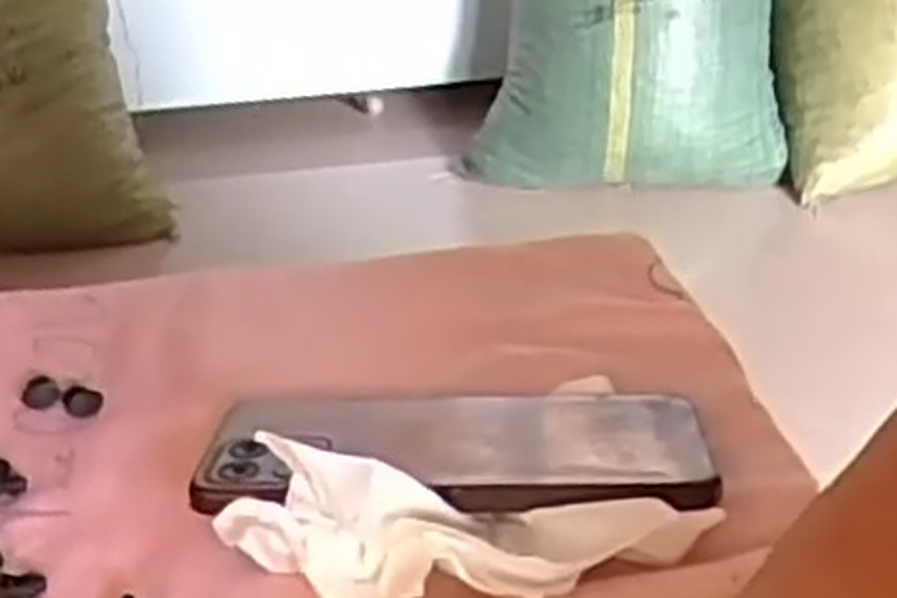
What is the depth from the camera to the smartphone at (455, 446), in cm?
41.1
